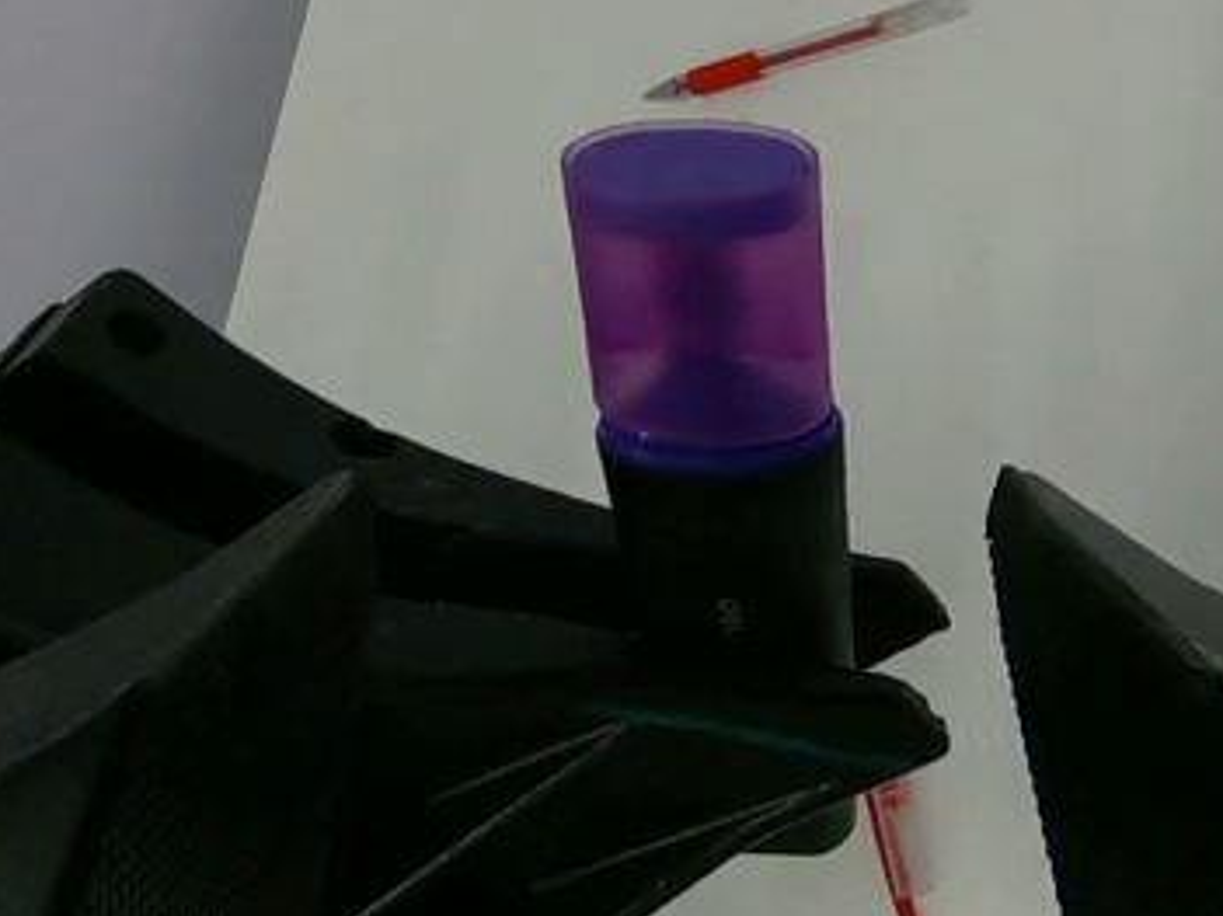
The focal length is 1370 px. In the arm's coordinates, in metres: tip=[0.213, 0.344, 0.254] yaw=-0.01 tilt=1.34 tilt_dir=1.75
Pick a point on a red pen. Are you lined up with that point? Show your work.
Red pen: pixel (709, 78)
Spot straight below the gripper: (678, 514)
Offset right in the image ~ -0.170 m, ignoring height (the point only appears right of the landing spot because of the viewpoint)
Offset up in the image ~ 0.244 m
Image right, in the arm's axes = (cos(yaw), sin(yaw)) = (cos(-0.01), sin(-0.01)) = (1.000, -0.010)
Image up, in the arm's axes = (-sin(yaw), cos(yaw)) = (0.010, 1.000)
Move = offset right * image right + offset up * image up = -0.170 * (1.000, -0.010) + 0.244 * (0.010, 1.000) = (-0.168, 0.246) m
New position = tip + move = (0.213, 0.344) + (-0.168, 0.246) = (0.045, 0.590) m
Distance to move = sqrt((-0.168)**2 + 0.246**2) = 0.298 m
Lined up (within 0.02 m)? 0.298 >= 0.02, so no
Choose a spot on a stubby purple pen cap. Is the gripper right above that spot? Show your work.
Stubby purple pen cap: pixel (698, 252)
Spot straight below the gripper: (678, 514)
Offset right in the image ~ 0.019 m
Offset up in the image ~ 0.019 m
Image right, in the arm's axes = (cos(yaw), sin(yaw)) = (cos(-0.01), sin(-0.01)) = (1.000, -0.010)
Image up, in the arm's axes = (-sin(yaw), cos(yaw)) = (0.010, 1.000)
Move = offset right * image right + offset up * image up = 0.019 * (1.000, -0.010) + 0.019 * (0.010, 1.000) = (0.019, 0.019) m
New position = tip + move = (0.213, 0.344) + (0.019, 0.019) = (0.232, 0.363) m
Distance to move = sqrt(0.019**2 + 0.019**2) = 0.027 m
Lined up (within 0.02 m)? 0.027 >= 0.02, so no
